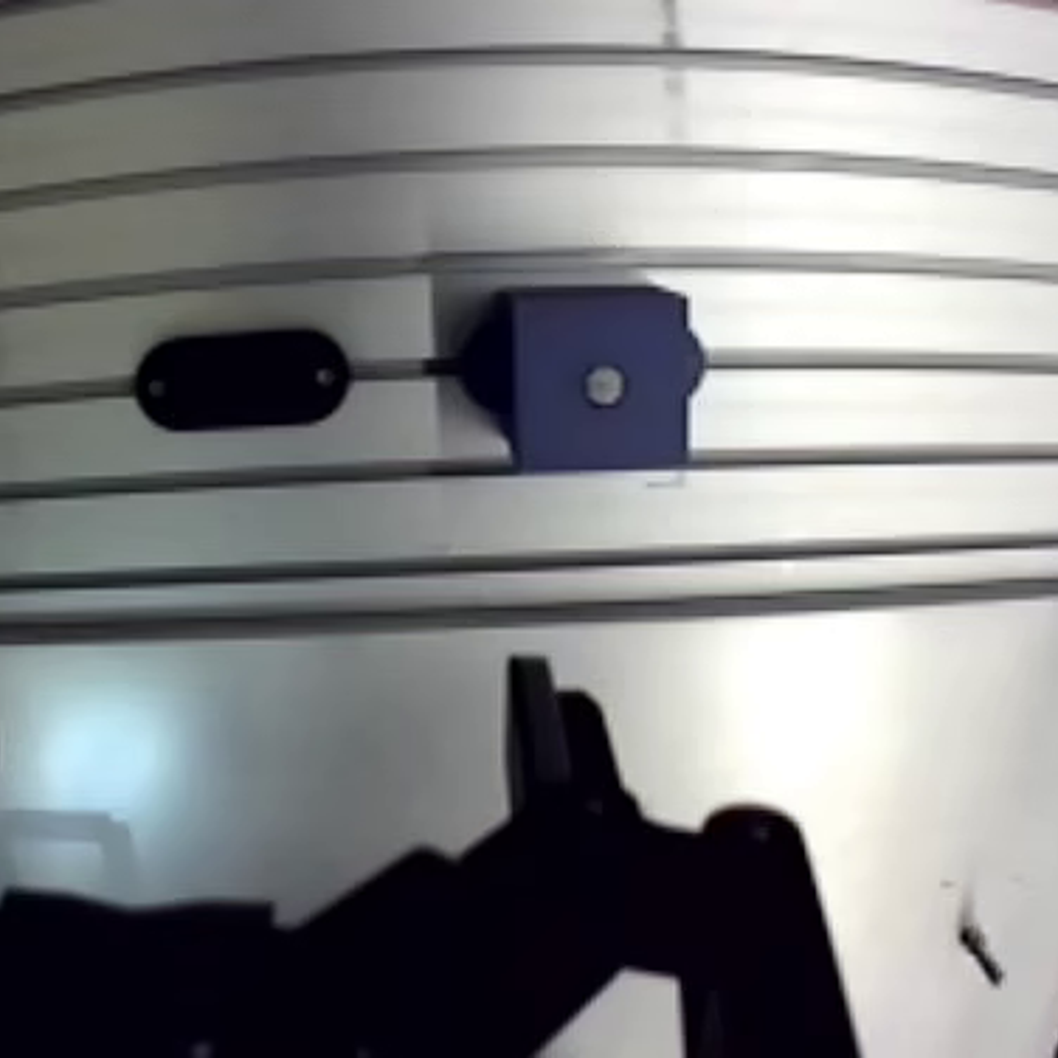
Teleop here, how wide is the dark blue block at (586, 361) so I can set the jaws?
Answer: Maybe 76 mm.
